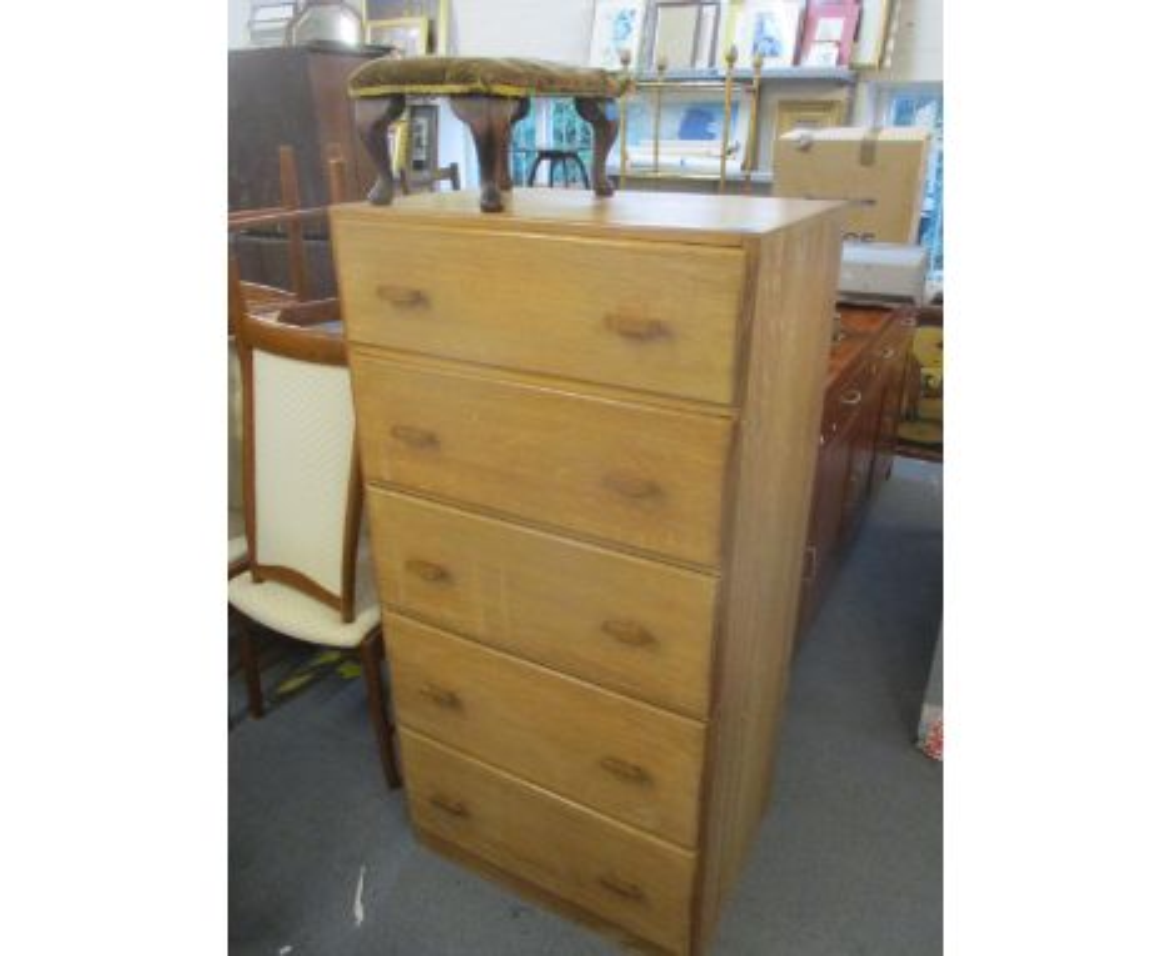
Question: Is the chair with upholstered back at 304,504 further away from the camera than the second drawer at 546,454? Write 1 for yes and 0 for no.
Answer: 1

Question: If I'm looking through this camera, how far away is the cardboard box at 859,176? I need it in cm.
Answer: about 316.1 cm

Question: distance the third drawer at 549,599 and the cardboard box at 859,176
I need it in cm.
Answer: about 203.0 cm

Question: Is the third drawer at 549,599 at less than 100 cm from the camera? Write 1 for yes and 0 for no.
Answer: 0

